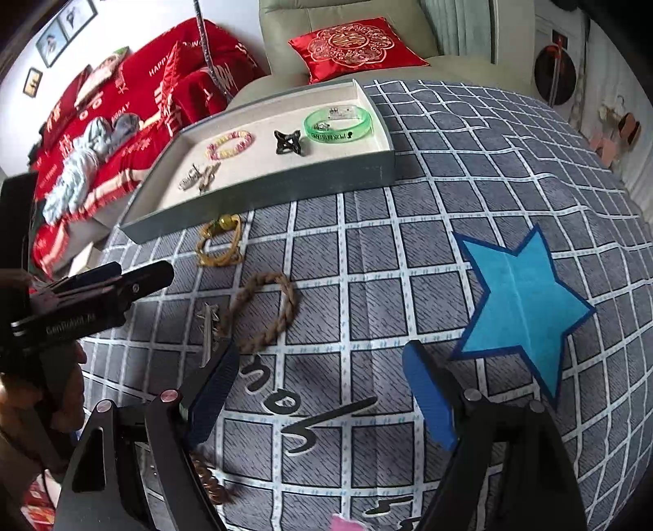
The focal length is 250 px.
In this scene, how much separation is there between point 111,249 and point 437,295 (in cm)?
37.8

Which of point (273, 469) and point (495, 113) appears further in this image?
point (495, 113)

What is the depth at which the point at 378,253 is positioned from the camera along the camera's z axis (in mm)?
163

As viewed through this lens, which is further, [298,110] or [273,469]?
[298,110]

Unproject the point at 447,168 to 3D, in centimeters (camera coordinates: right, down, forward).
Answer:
(11.5, -9.9, 18.8)

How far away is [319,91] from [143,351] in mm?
370

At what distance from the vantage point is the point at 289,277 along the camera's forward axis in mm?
170

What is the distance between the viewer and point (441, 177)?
185mm

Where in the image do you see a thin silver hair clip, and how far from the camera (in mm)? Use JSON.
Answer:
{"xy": [208, 331], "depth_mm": 160}

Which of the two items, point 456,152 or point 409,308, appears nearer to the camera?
point 409,308

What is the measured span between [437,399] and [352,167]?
16.1 cm

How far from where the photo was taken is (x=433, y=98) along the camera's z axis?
0.853ft

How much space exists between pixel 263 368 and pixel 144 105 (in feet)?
5.502

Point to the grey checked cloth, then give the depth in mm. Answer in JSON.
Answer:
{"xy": [367, 253], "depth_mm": 165}

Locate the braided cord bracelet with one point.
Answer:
(260, 310)

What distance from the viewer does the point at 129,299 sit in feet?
0.333

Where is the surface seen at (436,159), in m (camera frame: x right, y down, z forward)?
(0.109, -0.112, 0.197)

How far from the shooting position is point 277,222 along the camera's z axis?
0.197 metres

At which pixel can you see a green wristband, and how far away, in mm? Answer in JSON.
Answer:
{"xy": [338, 123], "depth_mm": 254}

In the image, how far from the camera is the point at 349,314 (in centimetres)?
14.8

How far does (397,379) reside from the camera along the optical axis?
0.124 m
